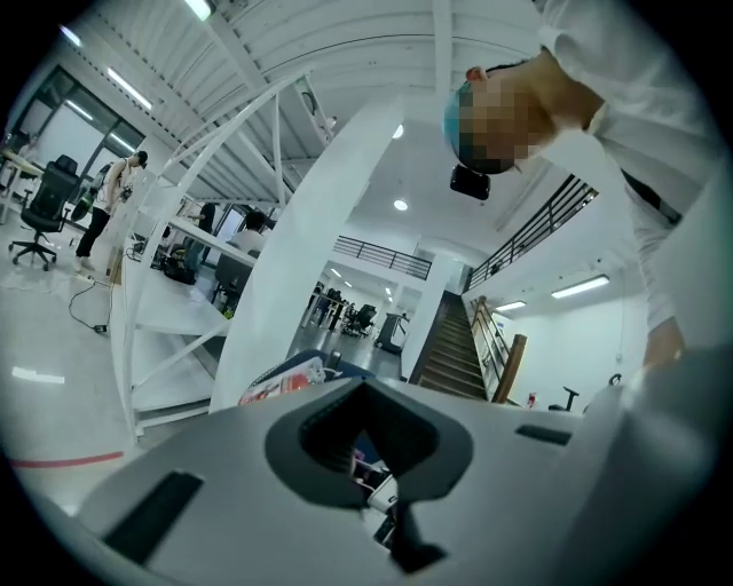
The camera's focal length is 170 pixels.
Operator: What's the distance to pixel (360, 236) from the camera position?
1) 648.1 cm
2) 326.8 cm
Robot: 1)
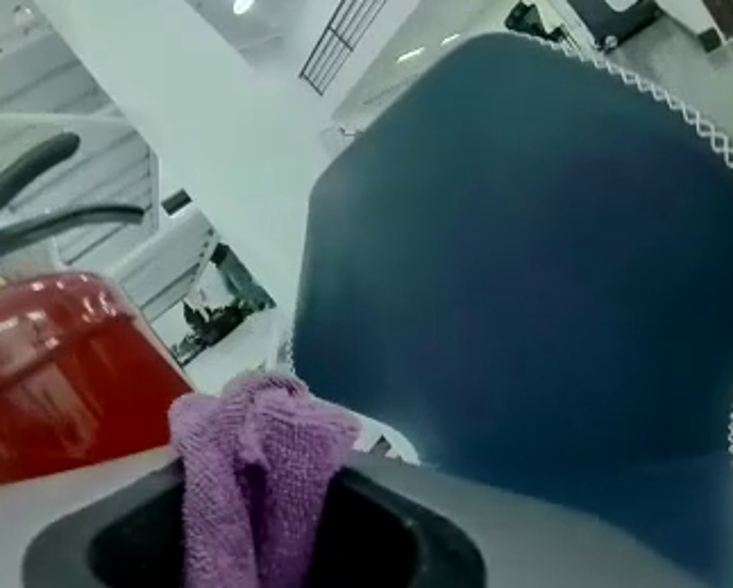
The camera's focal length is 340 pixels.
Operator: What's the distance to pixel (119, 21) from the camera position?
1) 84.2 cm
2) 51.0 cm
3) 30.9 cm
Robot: 2)
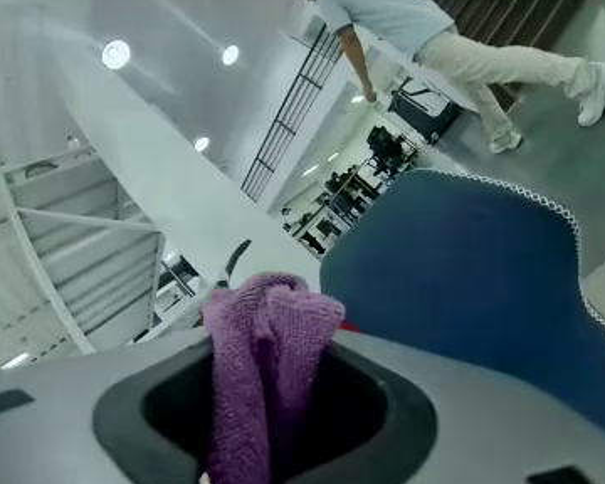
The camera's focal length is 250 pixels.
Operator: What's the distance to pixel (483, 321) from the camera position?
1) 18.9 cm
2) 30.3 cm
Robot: 2)
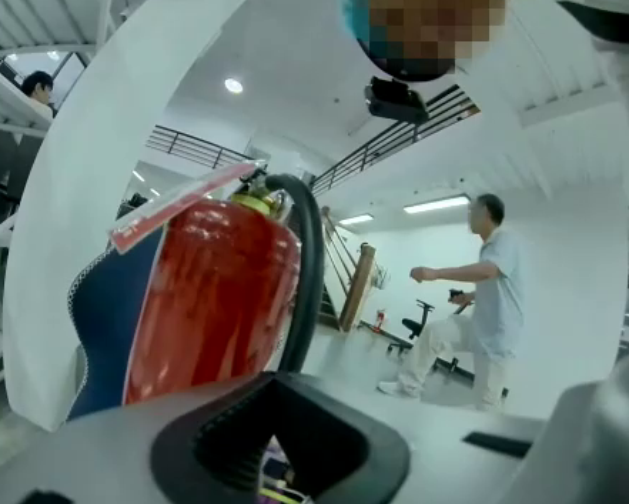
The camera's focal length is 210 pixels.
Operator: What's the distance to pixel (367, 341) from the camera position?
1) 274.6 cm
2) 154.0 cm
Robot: 1)
